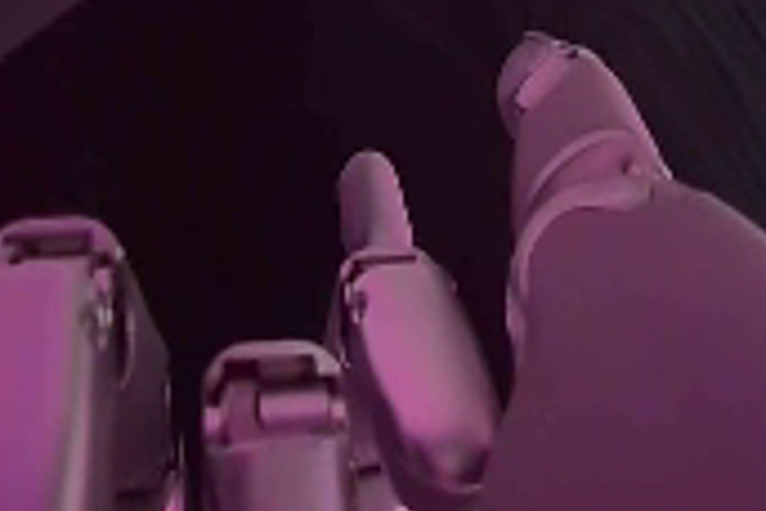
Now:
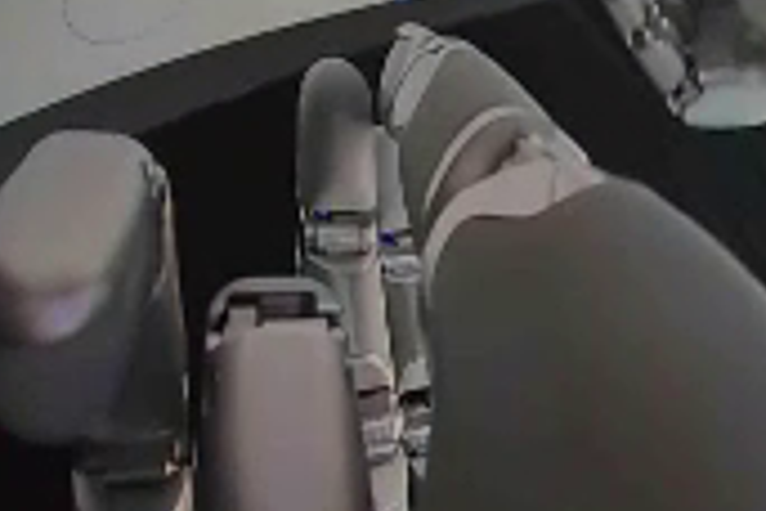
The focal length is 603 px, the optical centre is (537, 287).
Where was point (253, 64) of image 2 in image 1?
out of view
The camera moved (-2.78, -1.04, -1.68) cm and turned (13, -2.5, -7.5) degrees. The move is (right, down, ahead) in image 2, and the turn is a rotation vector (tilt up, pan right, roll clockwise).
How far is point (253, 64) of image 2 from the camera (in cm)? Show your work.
Match in image 1: out of view, so can't triangulate
Depth ≈ 31.5 cm
